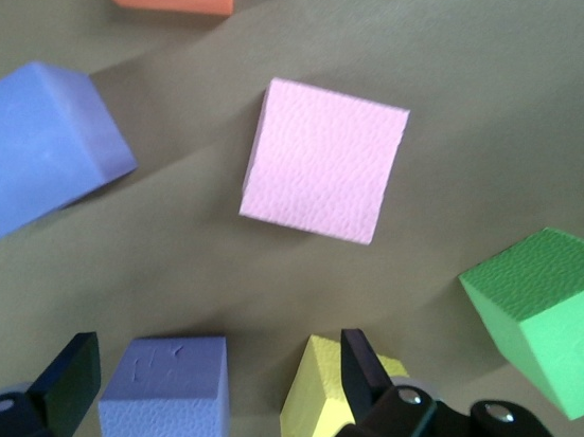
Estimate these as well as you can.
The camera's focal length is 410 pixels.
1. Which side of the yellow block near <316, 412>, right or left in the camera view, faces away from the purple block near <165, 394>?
right
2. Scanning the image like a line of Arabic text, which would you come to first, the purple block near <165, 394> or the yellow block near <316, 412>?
the yellow block
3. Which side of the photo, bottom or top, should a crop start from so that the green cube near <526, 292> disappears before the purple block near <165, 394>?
top
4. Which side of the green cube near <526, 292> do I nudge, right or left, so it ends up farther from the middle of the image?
left
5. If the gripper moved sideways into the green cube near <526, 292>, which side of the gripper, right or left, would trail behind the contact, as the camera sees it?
left
